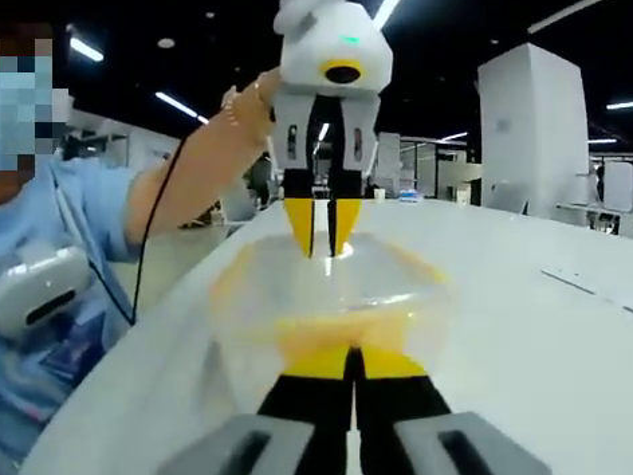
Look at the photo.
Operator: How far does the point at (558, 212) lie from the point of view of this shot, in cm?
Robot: Looks like 218.3cm.
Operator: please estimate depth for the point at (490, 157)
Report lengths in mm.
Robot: I'd say 2921mm.
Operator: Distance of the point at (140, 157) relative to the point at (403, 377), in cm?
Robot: Roughly 661.6cm.
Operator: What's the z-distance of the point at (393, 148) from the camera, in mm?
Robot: Estimated at 5757mm.
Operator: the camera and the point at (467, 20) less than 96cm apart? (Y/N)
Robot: N
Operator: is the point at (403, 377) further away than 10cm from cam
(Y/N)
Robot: N
